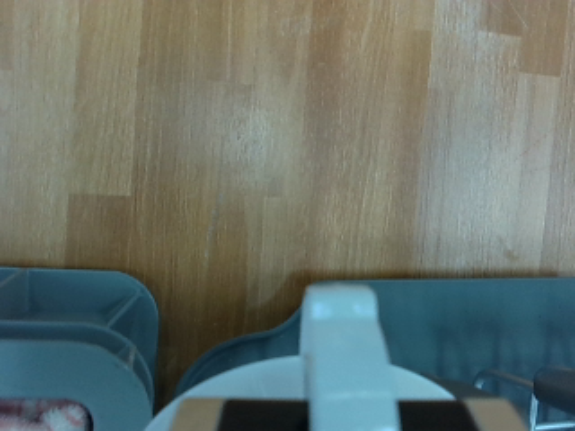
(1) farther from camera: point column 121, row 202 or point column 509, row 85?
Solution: Point column 509, row 85.
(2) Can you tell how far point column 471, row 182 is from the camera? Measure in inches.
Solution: 11.9 inches.
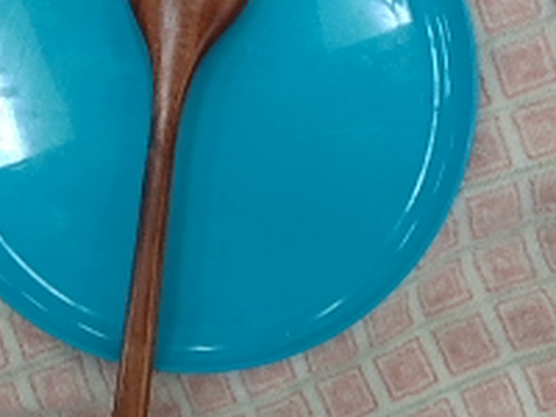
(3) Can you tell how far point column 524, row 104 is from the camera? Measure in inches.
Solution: 10.8 inches.
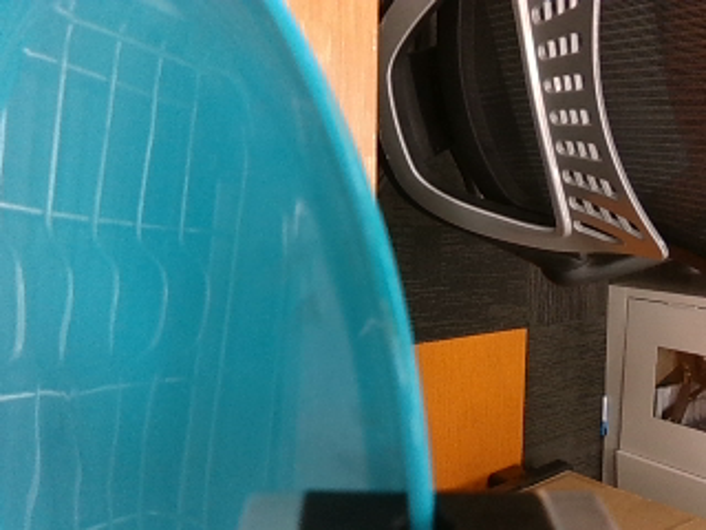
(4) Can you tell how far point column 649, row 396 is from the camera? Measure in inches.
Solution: 73.1 inches.
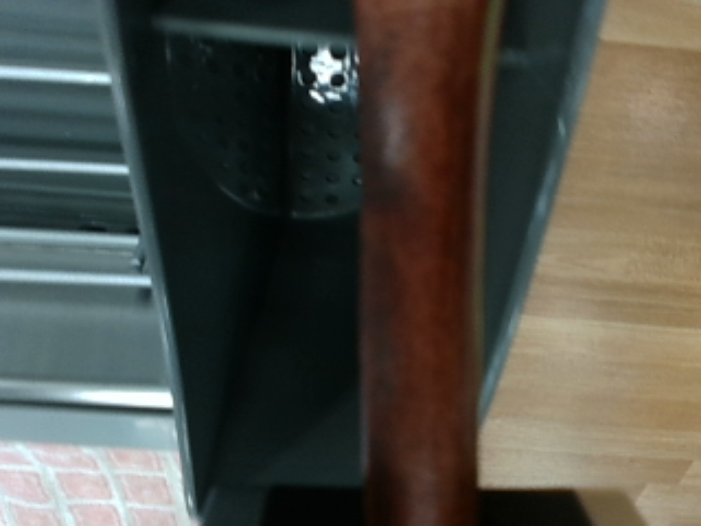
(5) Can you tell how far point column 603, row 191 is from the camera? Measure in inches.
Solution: 10.8 inches.
